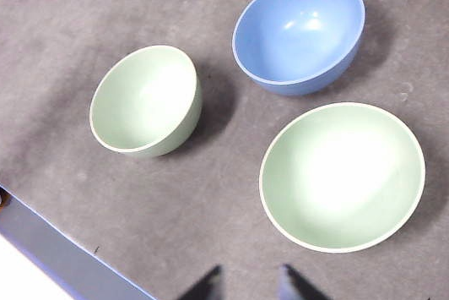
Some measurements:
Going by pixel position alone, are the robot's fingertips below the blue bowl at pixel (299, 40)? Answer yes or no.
Yes
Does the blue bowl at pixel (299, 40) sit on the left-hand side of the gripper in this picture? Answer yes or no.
No
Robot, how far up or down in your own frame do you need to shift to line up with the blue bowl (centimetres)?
Up 8.5 centimetres
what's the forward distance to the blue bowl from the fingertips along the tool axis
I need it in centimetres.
Roughly 36.4 centimetres
